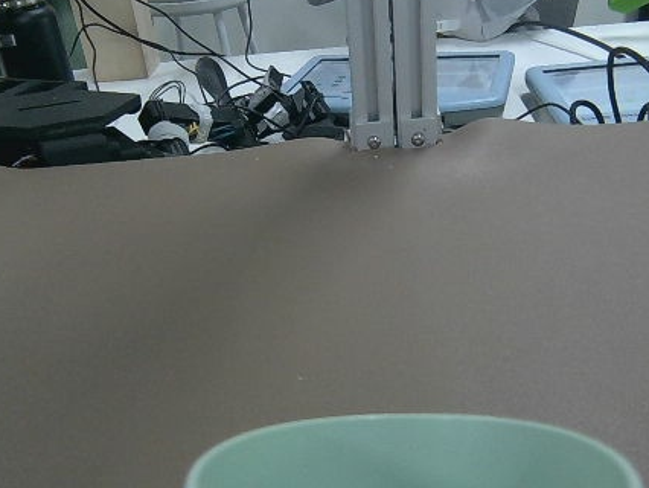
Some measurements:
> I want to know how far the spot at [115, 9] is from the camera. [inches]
Roughly 43.5 in from the viewpoint.
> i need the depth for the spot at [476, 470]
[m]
The depth is 0.178 m.
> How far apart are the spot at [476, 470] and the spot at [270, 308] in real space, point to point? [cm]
About 21.2 cm apart.
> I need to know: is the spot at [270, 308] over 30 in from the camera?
nope
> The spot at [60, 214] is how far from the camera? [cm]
Around 50.1 cm.
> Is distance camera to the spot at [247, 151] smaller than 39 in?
yep
